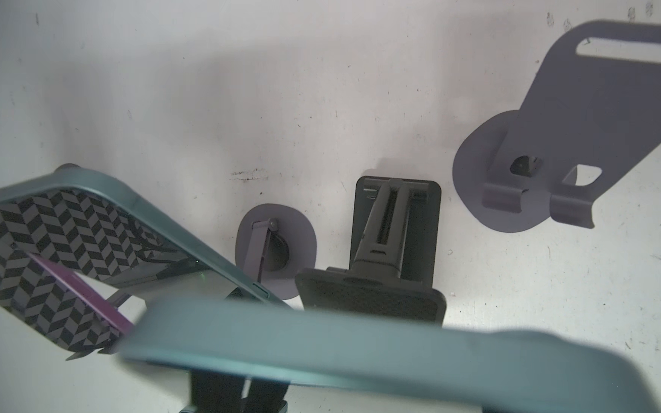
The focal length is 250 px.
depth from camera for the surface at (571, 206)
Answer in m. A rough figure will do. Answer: It's roughly 0.12 metres from the lens.
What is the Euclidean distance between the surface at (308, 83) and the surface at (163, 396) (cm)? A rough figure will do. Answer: Estimated: 33 centimetres.
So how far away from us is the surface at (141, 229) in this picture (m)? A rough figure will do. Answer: I'd say 0.11 metres.
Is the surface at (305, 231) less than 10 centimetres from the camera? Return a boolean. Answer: False
